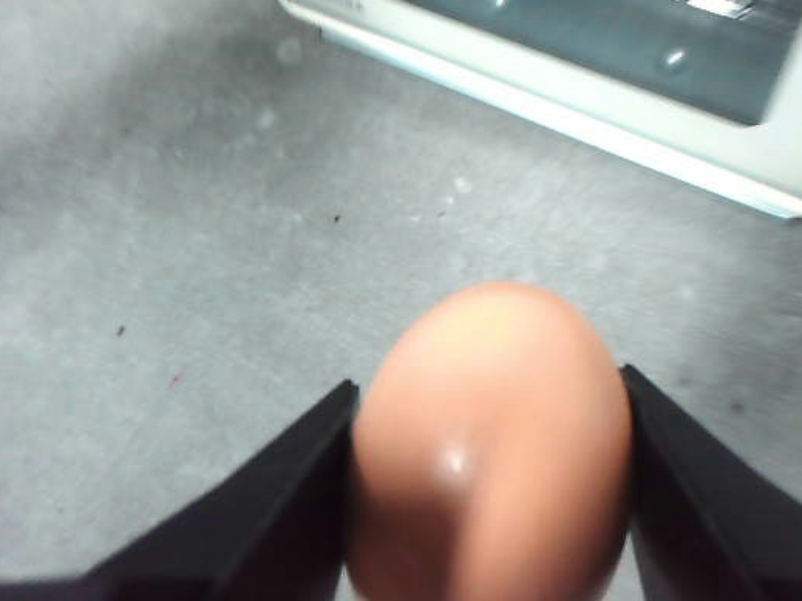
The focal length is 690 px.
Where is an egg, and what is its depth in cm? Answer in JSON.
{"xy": [493, 430], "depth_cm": 8.4}
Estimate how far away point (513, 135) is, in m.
0.372
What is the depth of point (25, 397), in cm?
34.6
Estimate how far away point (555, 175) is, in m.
0.359
